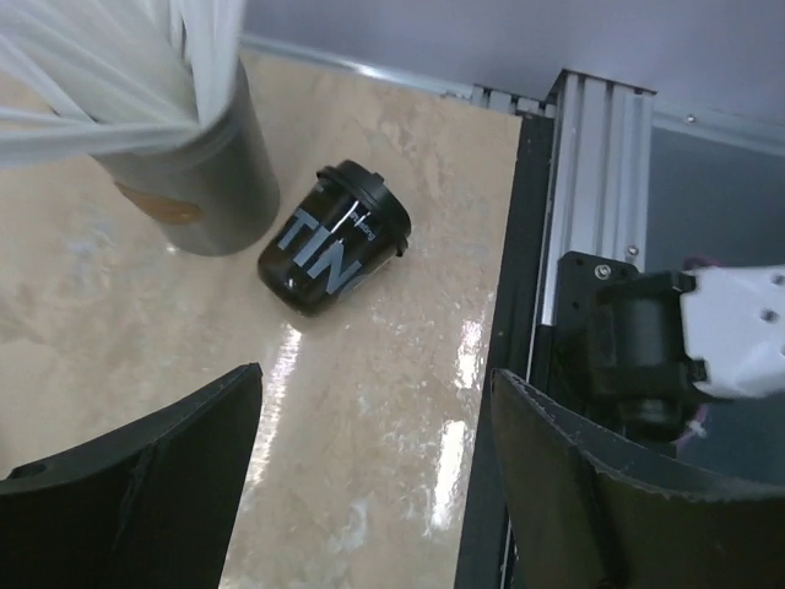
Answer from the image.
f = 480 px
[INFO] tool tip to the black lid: 20.6 centimeters
